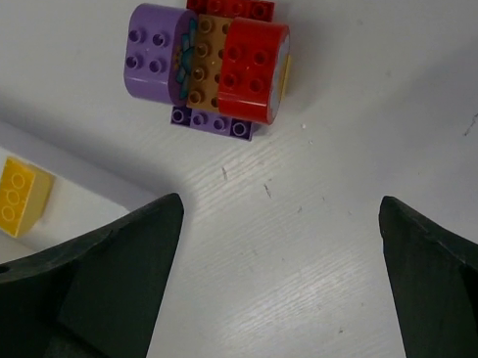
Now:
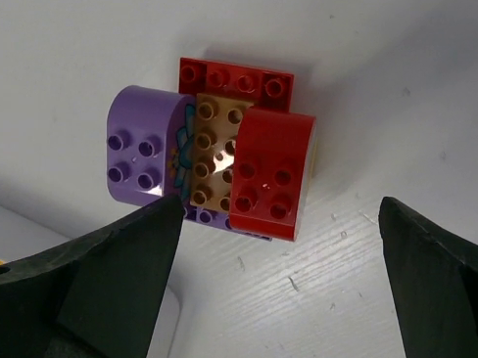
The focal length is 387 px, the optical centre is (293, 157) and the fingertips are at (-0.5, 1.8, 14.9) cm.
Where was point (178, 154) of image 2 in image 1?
[181, 54]
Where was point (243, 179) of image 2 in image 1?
[229, 60]
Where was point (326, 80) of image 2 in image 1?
[300, 15]
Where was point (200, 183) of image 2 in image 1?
[196, 86]
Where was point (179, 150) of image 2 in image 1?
[182, 51]
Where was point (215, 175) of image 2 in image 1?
[208, 79]
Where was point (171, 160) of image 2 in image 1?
[176, 56]
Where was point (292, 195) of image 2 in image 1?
[266, 76]
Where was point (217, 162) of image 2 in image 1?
[211, 67]
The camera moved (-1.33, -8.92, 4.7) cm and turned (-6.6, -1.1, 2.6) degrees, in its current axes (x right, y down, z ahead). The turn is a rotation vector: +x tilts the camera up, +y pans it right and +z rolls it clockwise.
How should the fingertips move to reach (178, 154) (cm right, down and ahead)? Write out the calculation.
Match in image 1: (181, 54)
Lens distortion: small
Corrected for the turn = (181, 54) rotated by (6.6, 1.1, -2.6) degrees = (179, 11)
Disparity in y = 11 - 154 = -143 px
Pixels from centre = 11 - 157 = -146 px
Depth = (focal length * move down - pixels from centre * move ahead) / disparity = (387 * (-8.92) - (-146) * 4.7) / (-143) = (-3452.04 - (-686.2)) / (-143) = -2765.84 / (-143) = 19.3 cm
Right of the camera = (x - centre x) * depth / focal length = (178 - 293) * 19.3 / 387 = -5.7 cm
Down from the camera = (y - centre y) * depth / focal length = (154 - 157) * 19.3 / 387 = -0.1 cm
Offset = (right, down, depth) - fingertips = (-5.7, -0.1, 19.3) - (-0.5, 1.8, 14.9) = (-5.2, -1.9, 4.4) cm
Would closing now pinch that exact spot? no
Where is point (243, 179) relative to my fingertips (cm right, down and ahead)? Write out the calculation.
Match in image 1: (229, 60)
Lens distortion: small
Corrected for the turn = (229, 60) rotated by (6.6, 1.1, -2.6) degrees = (229, 14)
Disparity in y = 14 - 179 = -165 px
Pixels from centre = 14 - 157 = -143 px
Depth = (focal length * move down - pixels from centre * move ahead) / disparity = (387 * (-8.92) - (-143) * 4.7) / (-165) = (-3452.04 - (-672.1)) / (-165) = -2779.94 / (-165) = 16.8 cm
Right of the camera = (x - centre x) * depth / focal length = (243 - 293) * 16.8 / 387 = -2.2 cm
Down from the camera = (y - centre y) * depth / focal length = (179 - 157) * 16.8 / 387 = 1.0 cm
Offset = (right, down, depth) - fingertips = (-2.2, 1.0, 16.8) - (-0.5, 1.8, 14.9) = (-1.7, -0.8, 1.9) cm
Would closing now pinch that exact spot? no
